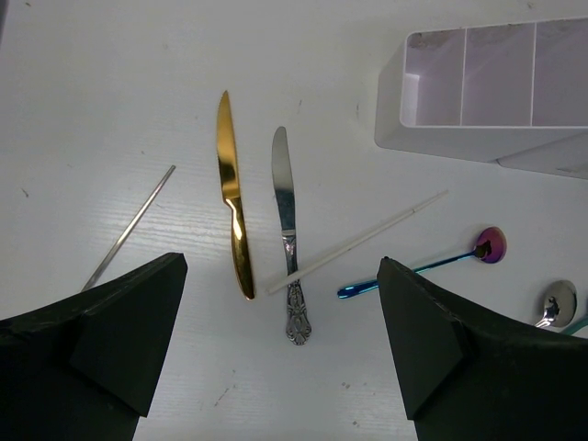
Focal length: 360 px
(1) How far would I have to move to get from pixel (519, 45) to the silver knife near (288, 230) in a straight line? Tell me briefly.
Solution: Approximately 10.6 inches.
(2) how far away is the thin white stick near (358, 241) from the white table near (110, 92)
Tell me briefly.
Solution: Roughly 11.8 inches.
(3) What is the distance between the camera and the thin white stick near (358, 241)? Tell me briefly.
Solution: About 15.3 inches.
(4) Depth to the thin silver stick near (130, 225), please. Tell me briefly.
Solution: Estimated at 14.1 inches.
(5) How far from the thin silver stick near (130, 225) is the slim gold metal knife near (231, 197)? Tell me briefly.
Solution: roughly 4.1 inches
